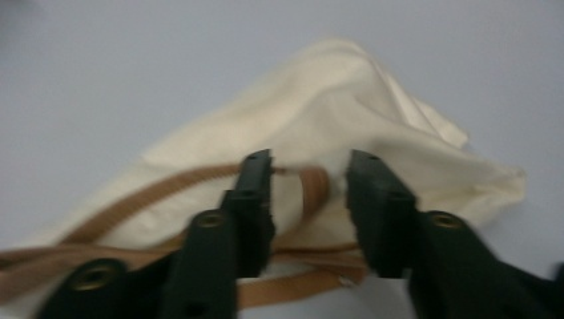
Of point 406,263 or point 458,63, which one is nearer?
point 406,263

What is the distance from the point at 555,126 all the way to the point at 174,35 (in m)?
0.255

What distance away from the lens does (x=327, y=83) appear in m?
0.157

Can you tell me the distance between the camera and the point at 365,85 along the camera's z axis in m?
0.147

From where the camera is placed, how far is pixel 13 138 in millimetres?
189

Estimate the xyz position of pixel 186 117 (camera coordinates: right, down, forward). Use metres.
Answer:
(-0.060, -0.026, 0.184)

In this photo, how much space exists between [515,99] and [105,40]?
28.8cm

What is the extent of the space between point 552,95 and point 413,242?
17.1cm

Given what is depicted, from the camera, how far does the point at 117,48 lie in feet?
0.720

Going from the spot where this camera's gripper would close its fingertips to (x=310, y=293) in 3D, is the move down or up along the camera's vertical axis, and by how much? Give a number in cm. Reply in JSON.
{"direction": "down", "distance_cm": 5.6}

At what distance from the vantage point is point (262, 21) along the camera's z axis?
0.718 ft

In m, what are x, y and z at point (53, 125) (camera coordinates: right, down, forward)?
(-0.151, -0.022, 0.191)

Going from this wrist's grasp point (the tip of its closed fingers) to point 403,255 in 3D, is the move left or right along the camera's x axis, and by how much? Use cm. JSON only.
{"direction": "right", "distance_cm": 2.3}

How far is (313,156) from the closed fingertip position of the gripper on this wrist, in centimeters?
2.2

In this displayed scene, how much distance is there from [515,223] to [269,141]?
12.8cm

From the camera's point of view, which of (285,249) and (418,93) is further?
(418,93)

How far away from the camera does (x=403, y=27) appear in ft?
0.667

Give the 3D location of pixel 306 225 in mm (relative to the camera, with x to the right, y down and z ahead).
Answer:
(11, 30, 129)

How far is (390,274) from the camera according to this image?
0.249ft

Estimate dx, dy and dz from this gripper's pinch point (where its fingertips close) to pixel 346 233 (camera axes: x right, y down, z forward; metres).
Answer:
(0.020, 0.027, 0.017)

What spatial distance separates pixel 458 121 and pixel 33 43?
0.317m

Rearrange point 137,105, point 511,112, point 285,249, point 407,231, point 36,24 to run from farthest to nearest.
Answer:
point 36,24 → point 137,105 → point 511,112 → point 285,249 → point 407,231

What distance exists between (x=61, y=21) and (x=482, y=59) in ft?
1.059

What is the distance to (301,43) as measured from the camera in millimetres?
205

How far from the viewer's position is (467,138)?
0.158m

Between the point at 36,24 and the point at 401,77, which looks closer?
the point at 401,77

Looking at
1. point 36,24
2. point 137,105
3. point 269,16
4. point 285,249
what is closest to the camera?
point 285,249
